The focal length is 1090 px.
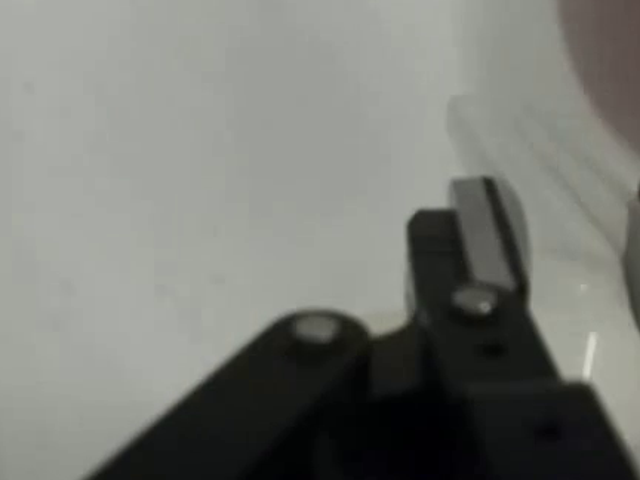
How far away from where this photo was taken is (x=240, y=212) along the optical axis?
30.5 cm

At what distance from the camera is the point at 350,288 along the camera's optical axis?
31.8 cm

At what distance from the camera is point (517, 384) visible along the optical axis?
0.11m

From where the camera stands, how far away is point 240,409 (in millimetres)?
111

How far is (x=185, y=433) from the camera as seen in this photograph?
0.11 meters

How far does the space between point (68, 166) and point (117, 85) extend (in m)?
0.03

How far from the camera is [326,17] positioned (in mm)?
296

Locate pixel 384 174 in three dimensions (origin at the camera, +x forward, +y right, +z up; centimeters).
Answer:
(31.1, 1.9, 1.9)

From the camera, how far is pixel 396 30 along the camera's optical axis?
0.30 meters

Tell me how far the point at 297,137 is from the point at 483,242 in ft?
0.53

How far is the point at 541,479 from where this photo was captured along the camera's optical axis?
9.4cm

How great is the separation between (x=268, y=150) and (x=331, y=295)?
0.153 feet

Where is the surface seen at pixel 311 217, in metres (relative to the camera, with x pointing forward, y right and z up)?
(0.310, -0.002, 0.007)

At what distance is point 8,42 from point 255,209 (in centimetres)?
8.0

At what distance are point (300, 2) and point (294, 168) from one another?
4.6 centimetres

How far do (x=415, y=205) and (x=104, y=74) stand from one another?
0.10 metres

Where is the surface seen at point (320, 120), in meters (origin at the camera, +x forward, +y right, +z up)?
(0.303, 0.000, 0.034)

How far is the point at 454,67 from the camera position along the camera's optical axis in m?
0.31
